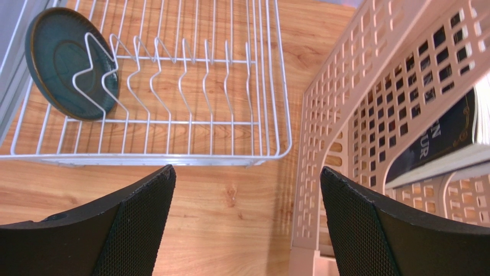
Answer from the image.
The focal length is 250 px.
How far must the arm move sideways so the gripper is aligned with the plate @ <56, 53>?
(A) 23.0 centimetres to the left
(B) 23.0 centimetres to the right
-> (A) 23.0 centimetres to the left
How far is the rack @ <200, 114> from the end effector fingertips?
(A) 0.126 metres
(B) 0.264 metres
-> (B) 0.264 metres
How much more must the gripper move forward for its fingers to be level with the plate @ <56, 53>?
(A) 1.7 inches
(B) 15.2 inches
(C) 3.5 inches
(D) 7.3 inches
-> (D) 7.3 inches
